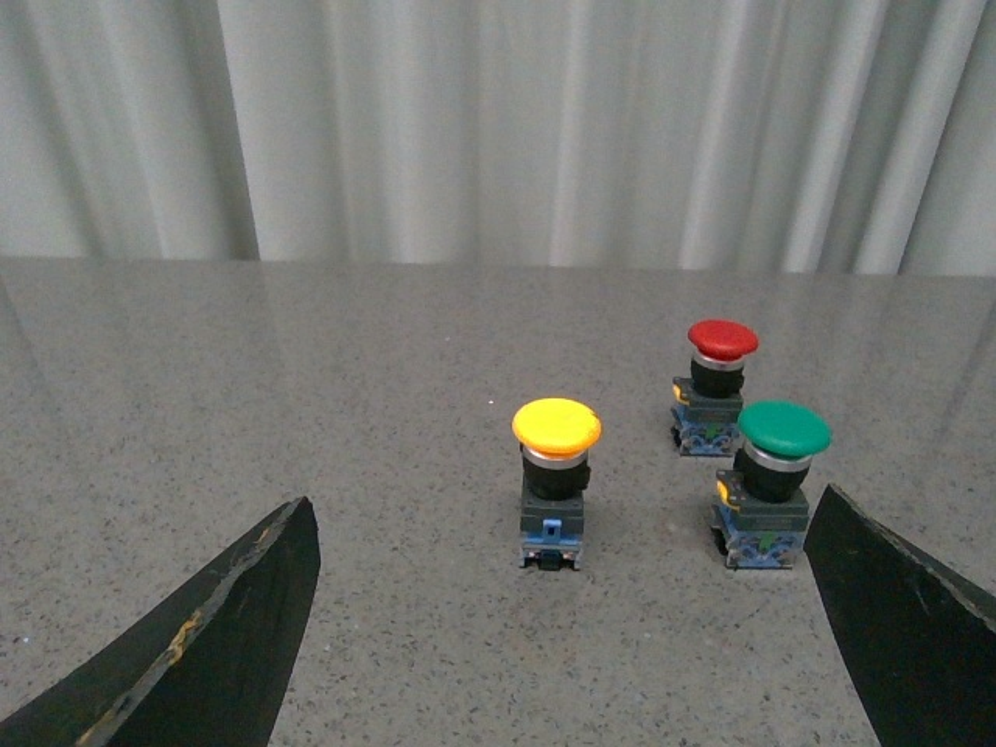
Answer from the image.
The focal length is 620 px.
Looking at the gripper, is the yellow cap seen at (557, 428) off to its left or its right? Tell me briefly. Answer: Right, that's it.
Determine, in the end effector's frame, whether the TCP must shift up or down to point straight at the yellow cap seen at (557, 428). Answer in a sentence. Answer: You'd move down.
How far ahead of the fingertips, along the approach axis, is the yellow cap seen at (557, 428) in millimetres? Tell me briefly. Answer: 147 millimeters along the approach axis.
